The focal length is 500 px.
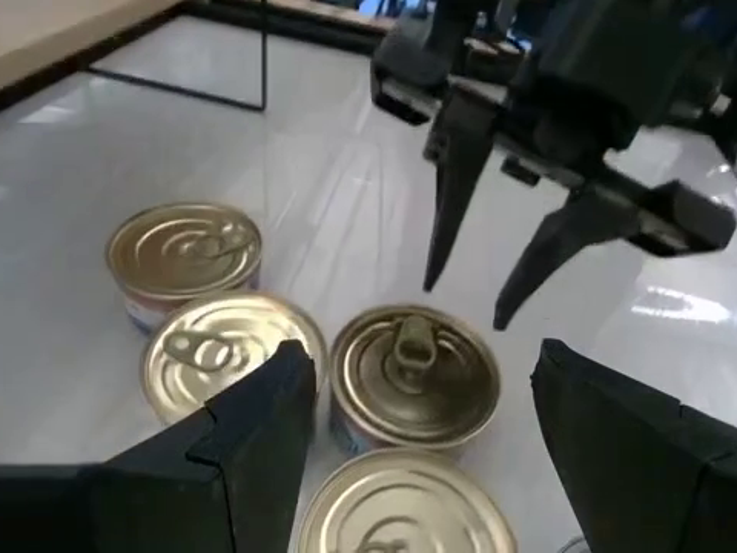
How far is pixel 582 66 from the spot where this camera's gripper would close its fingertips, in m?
0.14

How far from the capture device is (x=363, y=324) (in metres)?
0.26

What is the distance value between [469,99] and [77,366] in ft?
0.81

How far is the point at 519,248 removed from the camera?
406mm

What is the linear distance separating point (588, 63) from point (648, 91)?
0.079ft

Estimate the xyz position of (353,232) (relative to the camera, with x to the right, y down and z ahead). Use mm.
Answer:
(-11, -34, 392)

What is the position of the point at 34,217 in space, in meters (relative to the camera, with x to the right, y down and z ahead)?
(-0.239, -0.042, 0.357)

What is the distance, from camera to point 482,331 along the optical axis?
1.095ft

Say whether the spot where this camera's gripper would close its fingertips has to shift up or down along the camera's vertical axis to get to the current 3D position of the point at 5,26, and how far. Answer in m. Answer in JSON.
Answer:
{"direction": "up", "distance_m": 0.133}

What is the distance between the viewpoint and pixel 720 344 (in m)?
0.35

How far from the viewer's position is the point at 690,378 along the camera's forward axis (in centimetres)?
32.7

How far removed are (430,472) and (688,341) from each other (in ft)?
0.83

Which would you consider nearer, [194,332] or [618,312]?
[194,332]

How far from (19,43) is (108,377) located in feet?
0.54

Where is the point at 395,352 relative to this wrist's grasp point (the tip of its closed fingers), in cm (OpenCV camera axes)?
(0.2, 1.9, 14.4)

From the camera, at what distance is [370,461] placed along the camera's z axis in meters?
0.21

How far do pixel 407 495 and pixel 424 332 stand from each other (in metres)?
0.09

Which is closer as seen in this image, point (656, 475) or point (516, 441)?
point (656, 475)

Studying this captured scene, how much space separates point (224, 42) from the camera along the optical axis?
0.64 m

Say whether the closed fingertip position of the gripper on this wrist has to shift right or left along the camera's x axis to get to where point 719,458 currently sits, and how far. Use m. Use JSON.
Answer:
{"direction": "right", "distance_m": 0.029}

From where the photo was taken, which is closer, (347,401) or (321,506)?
(321,506)

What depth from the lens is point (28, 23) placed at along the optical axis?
0.765 feet

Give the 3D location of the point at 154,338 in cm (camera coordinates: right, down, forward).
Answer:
(-10.2, 3.0, 23.8)

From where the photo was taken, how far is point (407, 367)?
0.25m

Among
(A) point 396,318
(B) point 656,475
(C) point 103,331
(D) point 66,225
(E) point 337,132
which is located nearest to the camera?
(B) point 656,475

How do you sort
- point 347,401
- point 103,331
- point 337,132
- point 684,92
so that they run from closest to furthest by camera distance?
point 684,92 → point 347,401 → point 103,331 → point 337,132
